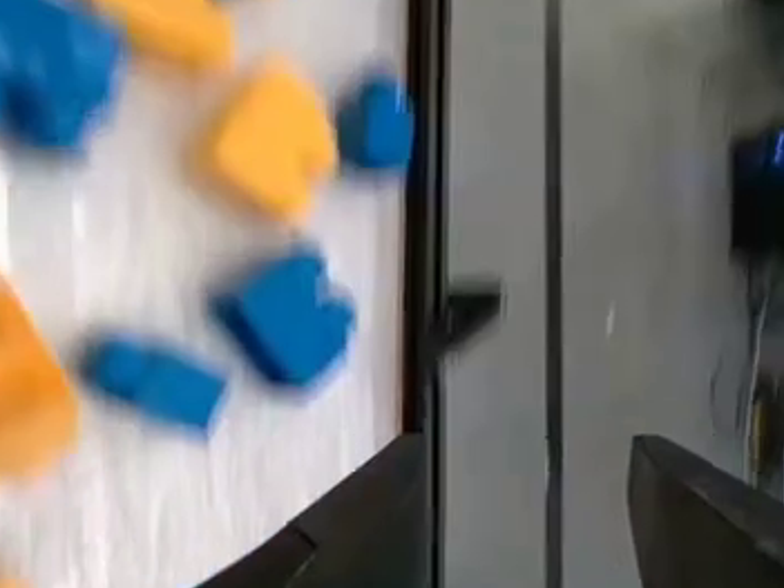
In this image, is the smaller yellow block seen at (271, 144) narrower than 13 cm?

yes

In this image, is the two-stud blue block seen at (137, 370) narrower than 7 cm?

yes

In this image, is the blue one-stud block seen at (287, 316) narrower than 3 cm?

no

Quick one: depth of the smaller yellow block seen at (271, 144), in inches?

13.9 in

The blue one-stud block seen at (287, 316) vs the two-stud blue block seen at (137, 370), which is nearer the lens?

the two-stud blue block

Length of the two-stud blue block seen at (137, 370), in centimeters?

6.0 cm

